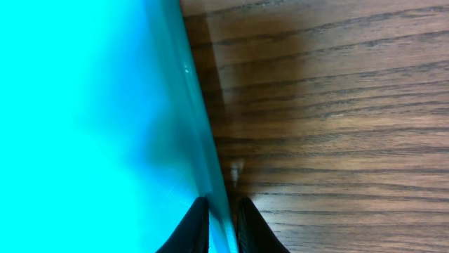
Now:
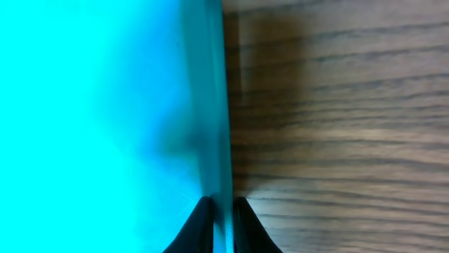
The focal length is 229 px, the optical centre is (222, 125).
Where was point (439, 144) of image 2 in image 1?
out of view
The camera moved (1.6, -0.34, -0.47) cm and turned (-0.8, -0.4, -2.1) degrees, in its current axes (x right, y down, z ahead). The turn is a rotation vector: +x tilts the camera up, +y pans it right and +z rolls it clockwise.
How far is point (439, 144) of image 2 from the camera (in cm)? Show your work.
Same point in image 1: out of view, so can't triangulate
Estimated depth ≈ 8.6 cm
